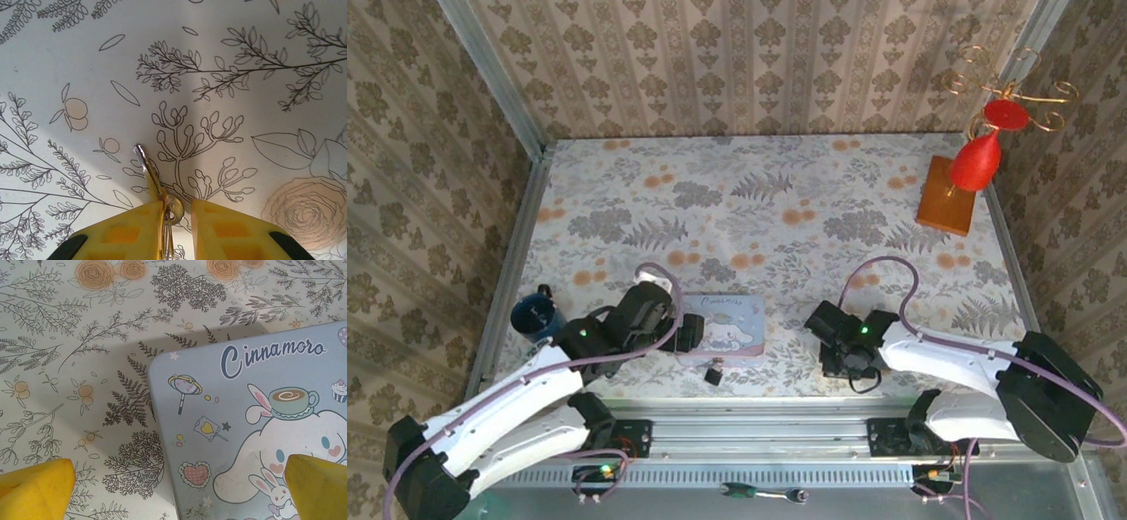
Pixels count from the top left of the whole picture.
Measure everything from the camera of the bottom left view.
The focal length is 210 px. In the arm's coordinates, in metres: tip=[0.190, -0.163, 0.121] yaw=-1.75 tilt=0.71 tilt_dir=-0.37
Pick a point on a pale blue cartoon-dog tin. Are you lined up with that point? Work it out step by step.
Pale blue cartoon-dog tin: pixel (243, 401)
Going straight down, the gripper lands at: (170, 461)
Offset right in the picture ≈ 0.048 m
Offset up in the picture ≈ 0.036 m
Picture right, in the arm's axes = (cos(yaw), sin(yaw)) = (cos(-1.75), sin(-1.75)) = (-0.178, -0.984)
Picture up, in the arm's axes = (-sin(yaw), cos(yaw)) = (0.984, -0.178)
Move = offset right * picture right + offset up * picture up = 0.048 * (-0.178, -0.984) + 0.036 * (0.984, -0.178) = (0.027, -0.054) m
New position = tip + move = (0.190, -0.163) + (0.027, -0.054) = (0.217, -0.217) m
Distance to move = sqrt(0.027^2 + (-0.054)^2) = 0.060 m
Lined up (within 0.02 m)? 0.060 >= 0.02, so no
